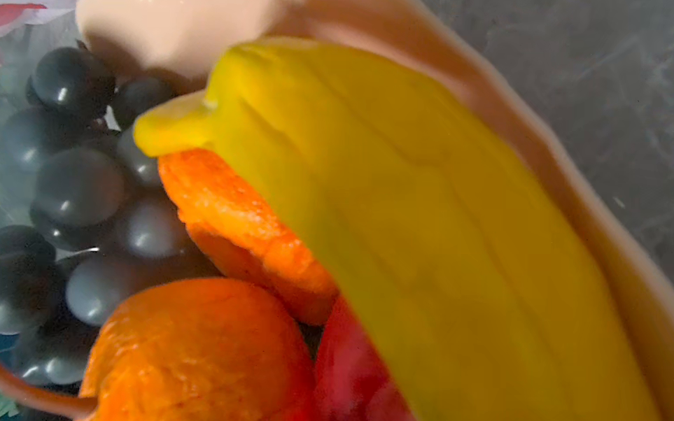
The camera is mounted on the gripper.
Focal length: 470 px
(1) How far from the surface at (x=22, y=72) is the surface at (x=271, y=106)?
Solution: They're about 45.2 cm apart.
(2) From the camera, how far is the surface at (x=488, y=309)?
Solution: It's 6.4 cm away.
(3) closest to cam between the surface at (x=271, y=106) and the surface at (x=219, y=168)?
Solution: The surface at (x=271, y=106) is closer.
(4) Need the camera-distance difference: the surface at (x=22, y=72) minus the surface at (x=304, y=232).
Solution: 38.2 cm farther.
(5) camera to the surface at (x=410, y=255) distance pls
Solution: Estimated at 6.8 cm.
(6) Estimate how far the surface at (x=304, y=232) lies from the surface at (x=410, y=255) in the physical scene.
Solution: Close to 1.7 cm.
